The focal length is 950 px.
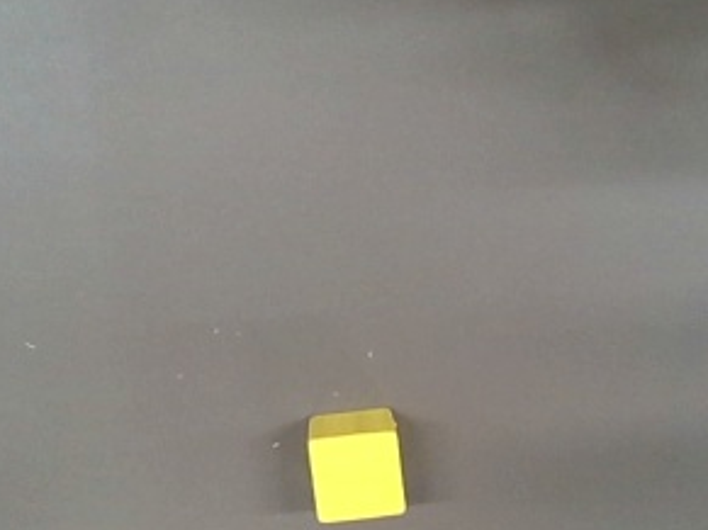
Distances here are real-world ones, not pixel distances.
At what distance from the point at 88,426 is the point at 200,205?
150 millimetres

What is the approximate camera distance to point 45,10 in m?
0.526

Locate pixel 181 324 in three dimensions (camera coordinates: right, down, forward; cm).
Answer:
(-10.2, 3.5, 55.1)

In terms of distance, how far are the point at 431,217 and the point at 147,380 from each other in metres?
0.193

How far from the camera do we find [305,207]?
1.785ft

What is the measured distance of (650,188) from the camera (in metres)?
0.547

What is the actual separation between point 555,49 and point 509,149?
60 millimetres

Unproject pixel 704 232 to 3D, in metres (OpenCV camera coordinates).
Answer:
(0.203, -0.019, 0.552)

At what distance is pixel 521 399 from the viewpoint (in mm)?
562

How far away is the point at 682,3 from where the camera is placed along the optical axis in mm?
534

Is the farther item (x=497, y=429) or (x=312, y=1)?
(x=497, y=429)

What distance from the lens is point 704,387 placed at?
56.4 centimetres

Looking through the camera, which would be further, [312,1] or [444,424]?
[444,424]

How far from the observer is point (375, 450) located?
1.676ft

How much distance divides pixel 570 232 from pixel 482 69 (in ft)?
0.348

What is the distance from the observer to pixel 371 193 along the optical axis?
54.4cm

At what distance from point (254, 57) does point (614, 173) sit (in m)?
0.215

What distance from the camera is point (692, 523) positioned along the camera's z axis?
0.576 meters

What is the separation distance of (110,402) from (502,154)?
27.2 cm

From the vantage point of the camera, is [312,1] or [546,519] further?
[546,519]

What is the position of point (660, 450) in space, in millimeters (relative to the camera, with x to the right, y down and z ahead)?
(185, 113, 569)
